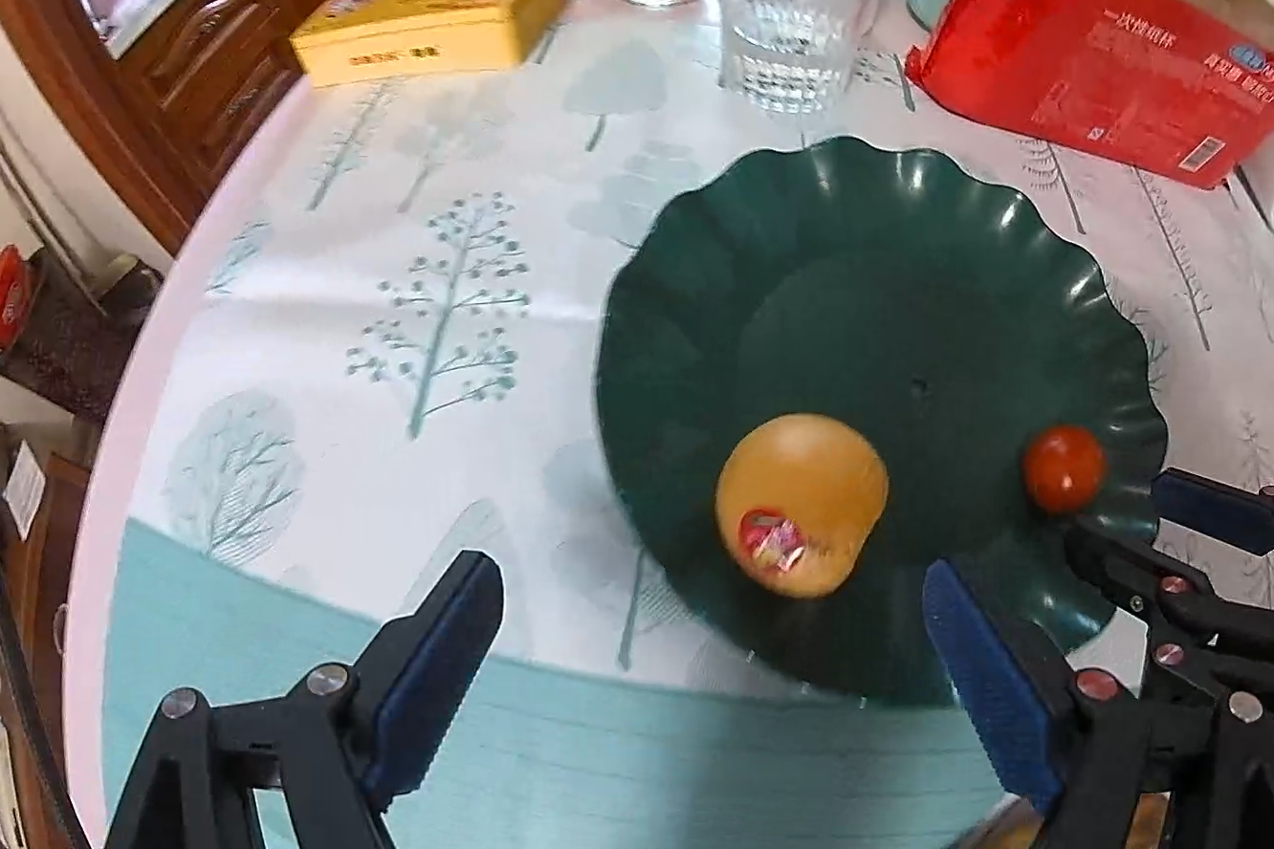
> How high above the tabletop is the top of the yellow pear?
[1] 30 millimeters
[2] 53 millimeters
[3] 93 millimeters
2
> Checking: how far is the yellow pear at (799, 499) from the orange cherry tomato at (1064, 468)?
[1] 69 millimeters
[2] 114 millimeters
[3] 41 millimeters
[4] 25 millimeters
2
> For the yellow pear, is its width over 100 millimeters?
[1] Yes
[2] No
2
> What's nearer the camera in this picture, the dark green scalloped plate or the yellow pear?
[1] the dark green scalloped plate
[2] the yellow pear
2
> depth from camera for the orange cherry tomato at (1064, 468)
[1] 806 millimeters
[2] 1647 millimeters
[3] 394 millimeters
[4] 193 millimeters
4
